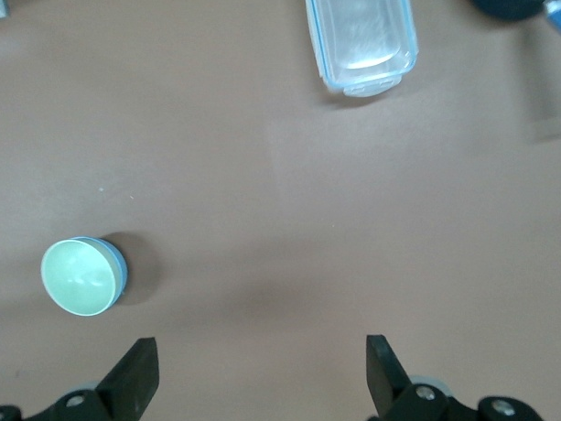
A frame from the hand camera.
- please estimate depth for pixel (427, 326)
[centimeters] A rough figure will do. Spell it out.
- Fifty-nine centimetres.
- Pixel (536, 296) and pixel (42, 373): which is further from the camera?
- Pixel (42, 373).
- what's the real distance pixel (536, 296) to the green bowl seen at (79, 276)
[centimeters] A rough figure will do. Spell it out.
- Seventy-eight centimetres.
